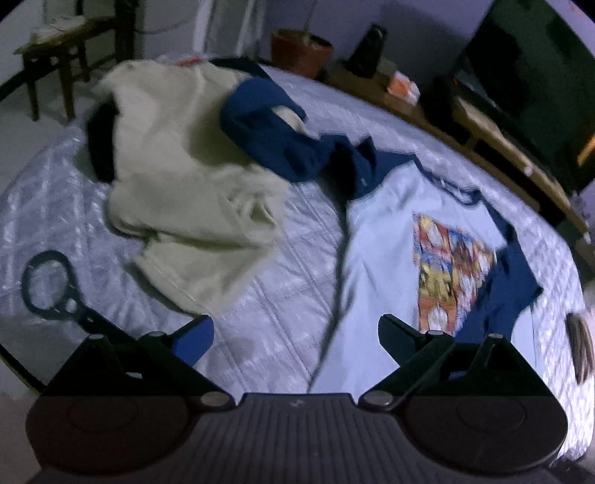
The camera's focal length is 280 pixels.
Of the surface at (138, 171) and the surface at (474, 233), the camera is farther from the surface at (474, 233).
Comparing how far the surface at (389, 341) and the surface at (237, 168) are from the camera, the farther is the surface at (237, 168).
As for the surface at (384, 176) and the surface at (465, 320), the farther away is the surface at (384, 176).
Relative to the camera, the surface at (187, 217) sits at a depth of 22.9 cm.
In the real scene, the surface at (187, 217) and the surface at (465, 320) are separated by 34.2 cm, point to point.
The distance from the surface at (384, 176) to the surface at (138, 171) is 33.7 cm.
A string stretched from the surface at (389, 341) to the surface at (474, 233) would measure 39.5 cm.
